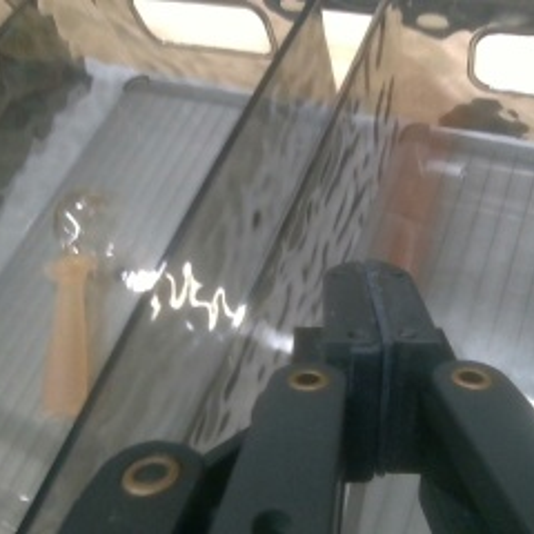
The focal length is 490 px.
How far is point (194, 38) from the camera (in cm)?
26.6
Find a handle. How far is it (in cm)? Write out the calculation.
Location: (70, 345)
Endpoints: (63, 414), (72, 254)
Size in the image = sqrt((72 - 63)^2 + (414 - 254)^2) = 160 px
Physical size ≈ 7.7 cm
Depth = focal length * physical size / size in the image = 490 * 7.7 / 160 = 23.6 cm
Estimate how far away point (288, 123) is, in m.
0.208
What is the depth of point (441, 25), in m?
0.200
